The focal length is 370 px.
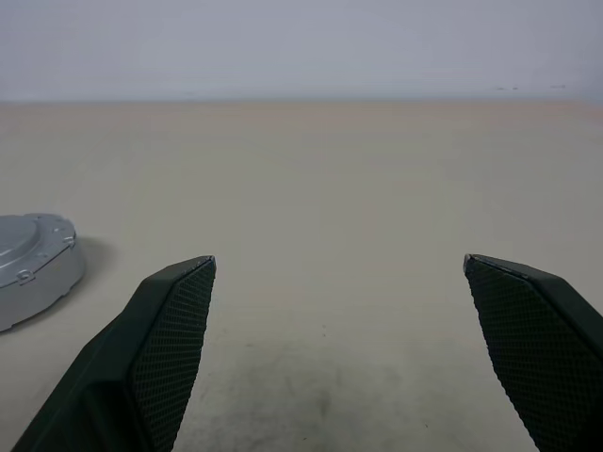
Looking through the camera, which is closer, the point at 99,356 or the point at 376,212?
the point at 99,356

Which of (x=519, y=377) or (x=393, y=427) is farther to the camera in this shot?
(x=393, y=427)

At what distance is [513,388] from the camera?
0.263ft

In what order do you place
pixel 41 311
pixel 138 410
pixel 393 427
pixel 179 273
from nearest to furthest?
pixel 138 410, pixel 179 273, pixel 393 427, pixel 41 311

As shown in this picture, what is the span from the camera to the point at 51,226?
8.33 inches

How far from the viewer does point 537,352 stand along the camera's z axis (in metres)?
0.073

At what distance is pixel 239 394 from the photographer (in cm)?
16.1

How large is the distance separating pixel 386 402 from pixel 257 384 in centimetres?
5.6

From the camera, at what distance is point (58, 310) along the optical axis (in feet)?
0.656

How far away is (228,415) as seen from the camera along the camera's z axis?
0.152 meters

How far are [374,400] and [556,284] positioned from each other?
107 millimetres

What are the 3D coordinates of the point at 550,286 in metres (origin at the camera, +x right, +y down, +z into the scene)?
(0.051, 0.012, 0.074)

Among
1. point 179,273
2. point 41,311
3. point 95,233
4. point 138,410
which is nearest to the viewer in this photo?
point 138,410

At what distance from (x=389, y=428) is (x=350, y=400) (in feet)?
0.063

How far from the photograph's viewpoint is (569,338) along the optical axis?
0.213ft

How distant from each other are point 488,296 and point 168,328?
0.075 meters

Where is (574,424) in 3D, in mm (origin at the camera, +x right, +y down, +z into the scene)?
(47, 34, 64)

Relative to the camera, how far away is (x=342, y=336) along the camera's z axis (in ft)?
0.603

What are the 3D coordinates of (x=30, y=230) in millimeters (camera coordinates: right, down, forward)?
(-146, 2, 201)

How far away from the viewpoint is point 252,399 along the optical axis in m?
0.159

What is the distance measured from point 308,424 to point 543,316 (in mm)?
111

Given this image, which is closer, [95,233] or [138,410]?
[138,410]

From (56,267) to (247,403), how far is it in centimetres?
13.2
